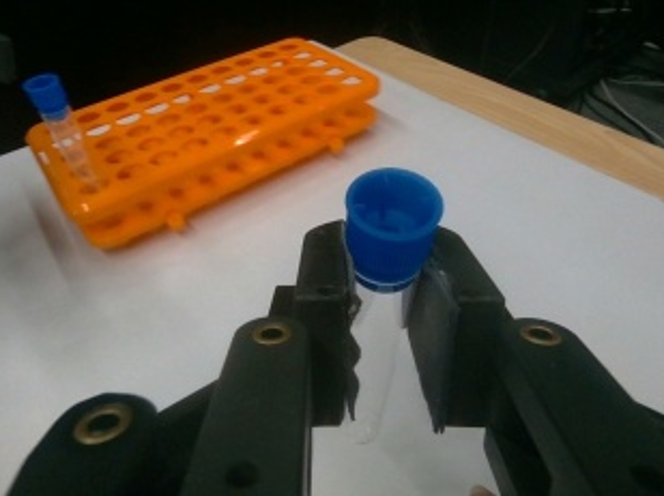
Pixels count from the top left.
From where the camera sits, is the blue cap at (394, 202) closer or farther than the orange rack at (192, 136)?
Closer
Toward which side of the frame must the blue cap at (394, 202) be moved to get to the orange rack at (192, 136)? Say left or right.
Left
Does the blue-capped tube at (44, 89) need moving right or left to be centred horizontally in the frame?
Right
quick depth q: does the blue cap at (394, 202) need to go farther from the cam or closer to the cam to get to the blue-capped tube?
Farther
